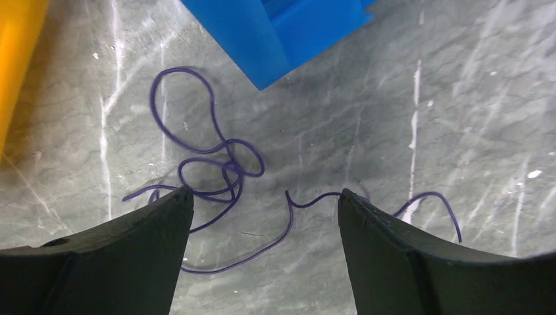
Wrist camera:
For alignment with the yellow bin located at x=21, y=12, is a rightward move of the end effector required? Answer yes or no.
No
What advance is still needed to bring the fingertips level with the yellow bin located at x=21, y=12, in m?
Around 0.015 m forward.
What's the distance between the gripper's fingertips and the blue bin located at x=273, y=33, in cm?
approx 9.7 cm
